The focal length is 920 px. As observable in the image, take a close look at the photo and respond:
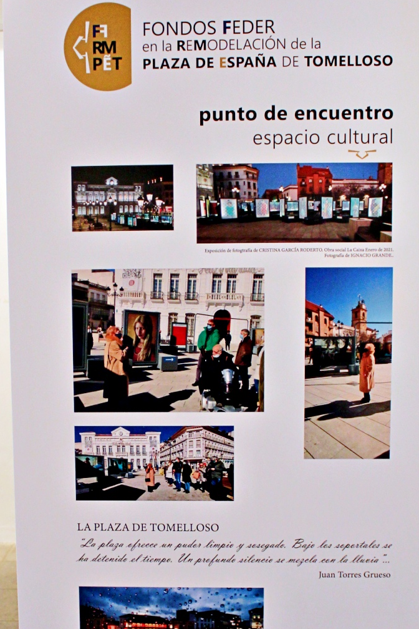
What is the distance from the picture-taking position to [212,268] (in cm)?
195

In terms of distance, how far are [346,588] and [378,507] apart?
202 millimetres

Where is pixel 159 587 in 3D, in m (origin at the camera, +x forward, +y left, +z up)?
(2.00, 0.11, -0.61)

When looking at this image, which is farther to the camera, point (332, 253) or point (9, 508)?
point (9, 508)

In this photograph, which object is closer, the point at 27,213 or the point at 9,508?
the point at 27,213

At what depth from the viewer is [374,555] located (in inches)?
79.5

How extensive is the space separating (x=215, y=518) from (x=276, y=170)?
2.48ft

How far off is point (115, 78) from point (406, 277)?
2.41 ft

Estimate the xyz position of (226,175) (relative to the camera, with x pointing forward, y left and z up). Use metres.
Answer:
(1.96, -0.03, 0.29)

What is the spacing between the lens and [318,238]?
1947 millimetres

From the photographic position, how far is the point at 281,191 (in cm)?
196

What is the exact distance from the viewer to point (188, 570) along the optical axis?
6.54ft

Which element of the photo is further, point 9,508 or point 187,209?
point 9,508

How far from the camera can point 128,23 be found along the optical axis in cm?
196

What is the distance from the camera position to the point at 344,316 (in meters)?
1.97

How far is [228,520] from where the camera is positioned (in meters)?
1.99

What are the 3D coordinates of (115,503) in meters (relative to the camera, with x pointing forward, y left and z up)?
(1.98, 0.21, -0.42)

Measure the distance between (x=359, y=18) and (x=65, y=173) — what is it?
2.22 feet

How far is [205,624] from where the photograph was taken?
202 centimetres

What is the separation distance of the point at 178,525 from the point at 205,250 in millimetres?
600

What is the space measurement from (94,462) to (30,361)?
26 centimetres
